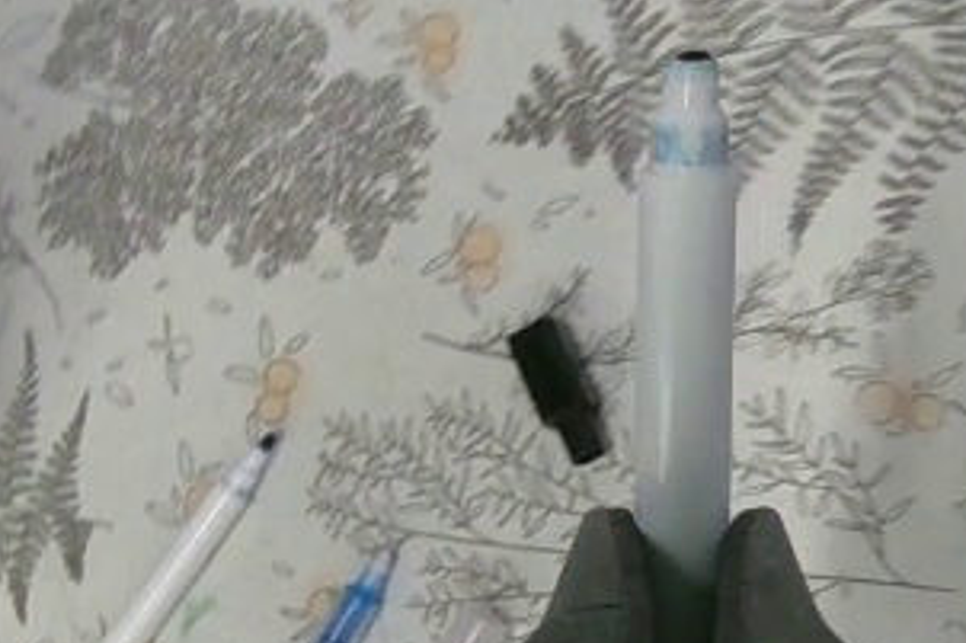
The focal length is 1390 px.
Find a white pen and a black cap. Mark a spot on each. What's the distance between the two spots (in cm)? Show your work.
White pen: at (225, 507), depth ≈ 33.8 cm
Black cap: at (545, 353), depth ≈ 31.5 cm
Difference in the image plane ≈ 8.9 cm
Depth difference = 33.8 − 31.5 = 2.3 cm
Straight-line distance = √(difference in the image plane² + depth difference²) = √(8.9² + 2.3²) = 9.2 cm
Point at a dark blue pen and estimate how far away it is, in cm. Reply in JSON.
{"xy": [337, 641], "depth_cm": 32.0}
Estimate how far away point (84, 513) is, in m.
0.355
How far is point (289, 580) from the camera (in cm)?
33.5
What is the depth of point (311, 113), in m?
0.360
